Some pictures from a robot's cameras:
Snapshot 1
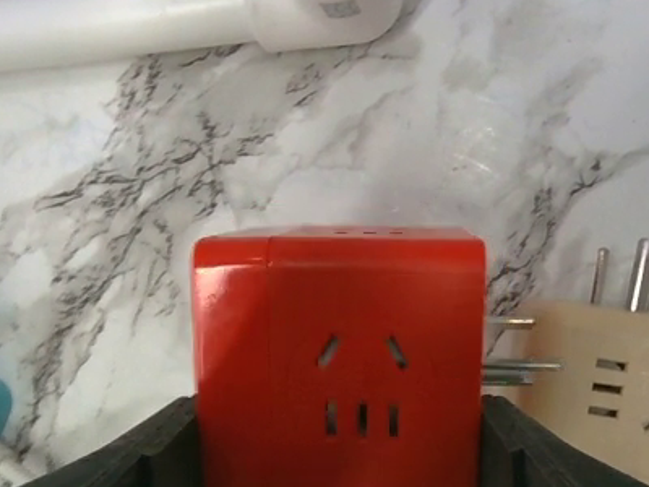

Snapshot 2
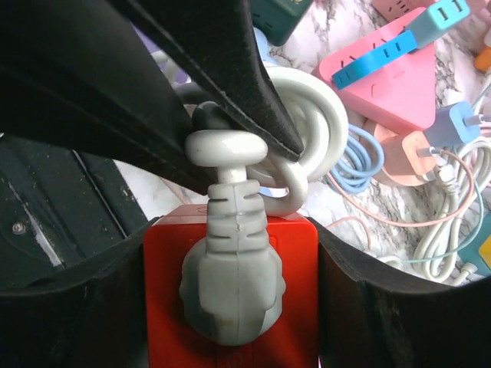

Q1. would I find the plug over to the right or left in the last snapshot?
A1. right

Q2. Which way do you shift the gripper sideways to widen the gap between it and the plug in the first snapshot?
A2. left

